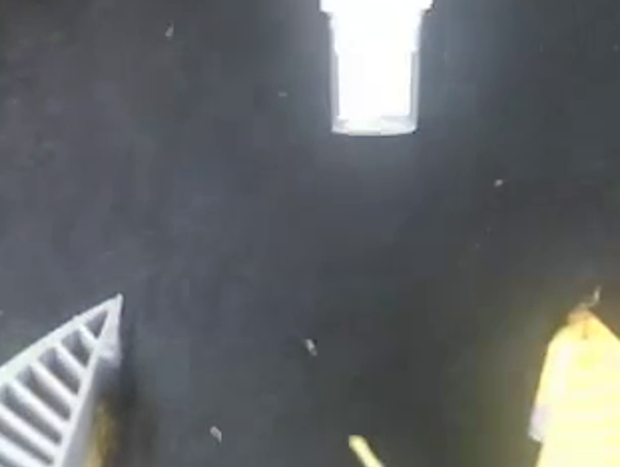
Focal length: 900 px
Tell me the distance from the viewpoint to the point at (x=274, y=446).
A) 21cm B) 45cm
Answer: A) 21cm
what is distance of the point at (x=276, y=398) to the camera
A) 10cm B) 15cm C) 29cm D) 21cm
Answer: D) 21cm
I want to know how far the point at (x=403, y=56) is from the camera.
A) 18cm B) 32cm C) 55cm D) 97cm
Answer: A) 18cm
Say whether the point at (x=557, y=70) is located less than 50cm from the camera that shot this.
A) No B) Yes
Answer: B) Yes
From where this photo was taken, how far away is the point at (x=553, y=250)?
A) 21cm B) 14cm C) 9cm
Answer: A) 21cm
